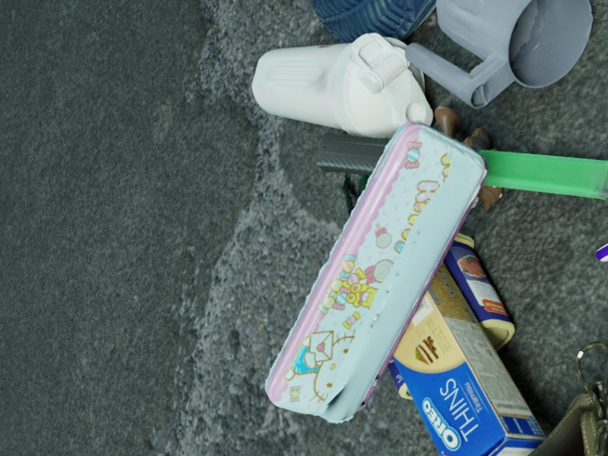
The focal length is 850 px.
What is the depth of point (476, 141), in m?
0.702
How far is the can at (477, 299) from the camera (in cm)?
70.6
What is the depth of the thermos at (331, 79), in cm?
83.7
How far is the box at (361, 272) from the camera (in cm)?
59.0
